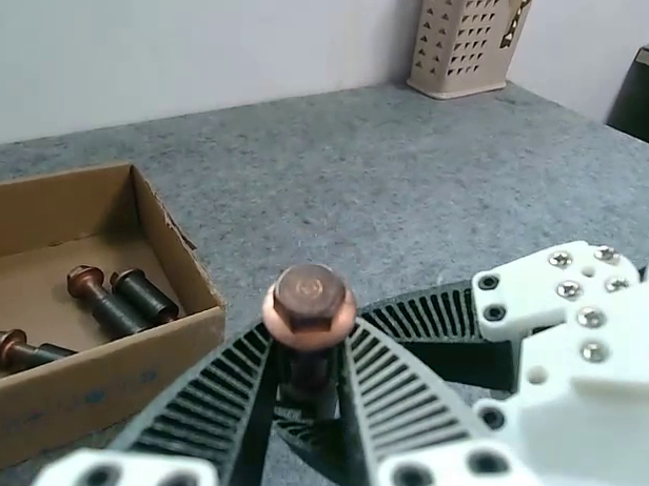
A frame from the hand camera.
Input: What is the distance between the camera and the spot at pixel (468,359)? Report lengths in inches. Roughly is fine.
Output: 6 in
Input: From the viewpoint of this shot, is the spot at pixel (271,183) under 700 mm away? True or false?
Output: True
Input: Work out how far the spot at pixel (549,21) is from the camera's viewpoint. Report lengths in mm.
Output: 870 mm
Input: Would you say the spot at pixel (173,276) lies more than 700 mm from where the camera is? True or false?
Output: False
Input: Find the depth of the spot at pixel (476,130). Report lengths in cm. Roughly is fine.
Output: 69 cm
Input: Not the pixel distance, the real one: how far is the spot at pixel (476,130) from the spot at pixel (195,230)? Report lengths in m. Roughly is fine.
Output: 0.45 m
